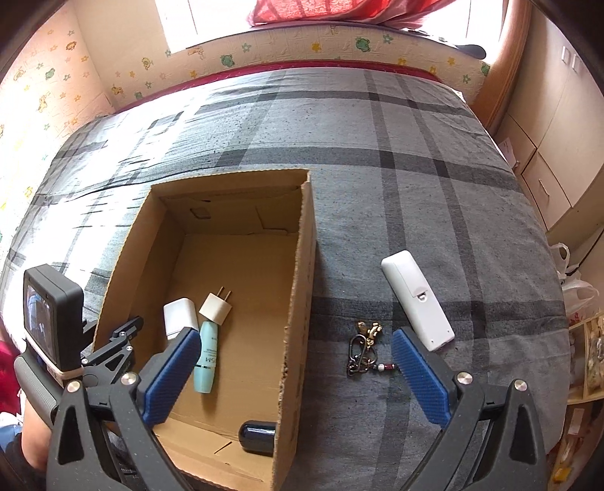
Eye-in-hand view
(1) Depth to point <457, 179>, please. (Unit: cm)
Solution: 35.1 centimetres
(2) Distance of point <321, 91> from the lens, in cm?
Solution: 53.6 centimetres
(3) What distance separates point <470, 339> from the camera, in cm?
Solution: 22.4 centimetres
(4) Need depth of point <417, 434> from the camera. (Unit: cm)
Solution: 18.4 centimetres
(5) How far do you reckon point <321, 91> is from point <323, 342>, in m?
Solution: 0.650 metres
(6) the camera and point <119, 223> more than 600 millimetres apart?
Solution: No
